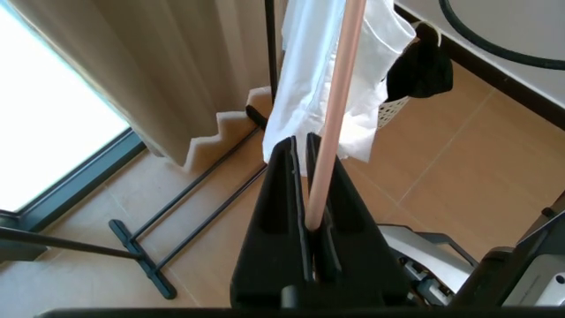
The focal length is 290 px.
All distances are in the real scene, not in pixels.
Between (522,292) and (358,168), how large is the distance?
1.005 m

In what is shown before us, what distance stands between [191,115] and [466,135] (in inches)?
48.13

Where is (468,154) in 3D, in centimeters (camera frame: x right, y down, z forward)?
(84.4, -2.1, 128.6)

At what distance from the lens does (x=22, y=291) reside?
1134mm

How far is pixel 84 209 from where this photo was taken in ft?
4.094

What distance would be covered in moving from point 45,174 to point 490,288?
1483 mm

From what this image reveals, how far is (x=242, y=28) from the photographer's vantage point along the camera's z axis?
100.4 centimetres

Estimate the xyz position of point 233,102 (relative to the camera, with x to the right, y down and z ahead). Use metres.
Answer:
(-0.204, -0.253, 1.292)

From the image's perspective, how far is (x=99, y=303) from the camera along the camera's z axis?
109.4 centimetres

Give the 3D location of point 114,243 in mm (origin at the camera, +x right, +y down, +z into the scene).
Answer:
(-679, 348, 1186)

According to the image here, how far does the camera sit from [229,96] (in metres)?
1.251

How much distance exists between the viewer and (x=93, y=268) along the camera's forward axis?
1155mm

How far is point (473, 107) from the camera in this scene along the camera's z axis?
4.512 feet

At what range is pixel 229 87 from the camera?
118.9 cm

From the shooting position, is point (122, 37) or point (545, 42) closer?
point (122, 37)

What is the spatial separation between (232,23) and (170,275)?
951 mm

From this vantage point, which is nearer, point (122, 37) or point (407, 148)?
point (122, 37)

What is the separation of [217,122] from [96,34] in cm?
68.8

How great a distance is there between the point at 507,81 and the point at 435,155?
0.517 meters

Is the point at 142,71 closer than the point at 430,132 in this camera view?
Yes

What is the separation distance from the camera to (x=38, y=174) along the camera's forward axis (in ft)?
3.820
